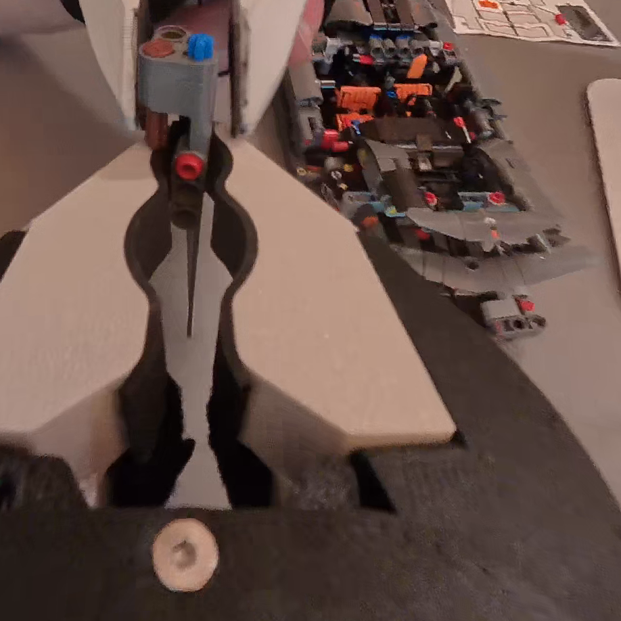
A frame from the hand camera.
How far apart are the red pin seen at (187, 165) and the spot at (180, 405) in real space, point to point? 0.148 m
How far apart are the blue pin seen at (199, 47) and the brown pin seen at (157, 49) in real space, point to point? 0.009 m
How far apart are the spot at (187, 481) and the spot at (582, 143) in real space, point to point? 0.324 m
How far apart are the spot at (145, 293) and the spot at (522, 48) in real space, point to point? 0.448 m
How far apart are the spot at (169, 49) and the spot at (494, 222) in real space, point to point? 0.185 m
